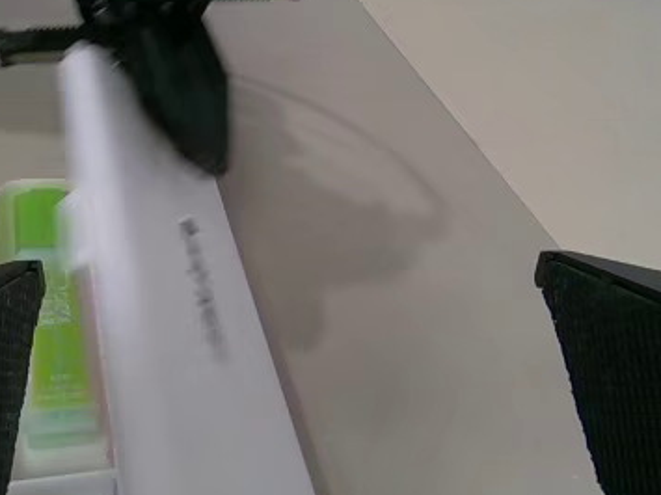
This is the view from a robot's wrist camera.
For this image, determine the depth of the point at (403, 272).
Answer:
33.8 cm
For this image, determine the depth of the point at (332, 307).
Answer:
30.7 cm
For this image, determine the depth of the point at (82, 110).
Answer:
23.8 cm
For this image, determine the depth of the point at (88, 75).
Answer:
24.5 cm
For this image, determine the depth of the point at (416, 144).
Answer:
42.6 cm
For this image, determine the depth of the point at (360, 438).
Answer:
26.0 cm
